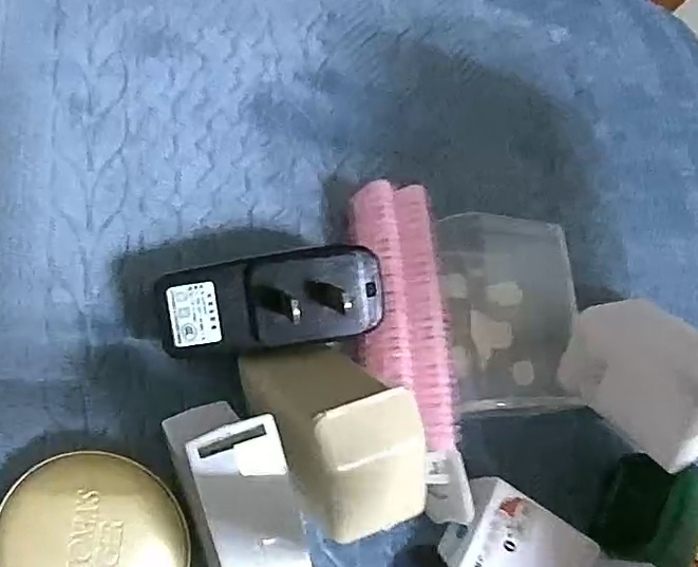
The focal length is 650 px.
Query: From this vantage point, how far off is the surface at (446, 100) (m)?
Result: 0.246 m
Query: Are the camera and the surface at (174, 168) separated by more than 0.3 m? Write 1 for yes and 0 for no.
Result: 0
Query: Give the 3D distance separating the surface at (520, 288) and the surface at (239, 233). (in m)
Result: 0.100 m
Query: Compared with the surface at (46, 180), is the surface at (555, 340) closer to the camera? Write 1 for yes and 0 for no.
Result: 0
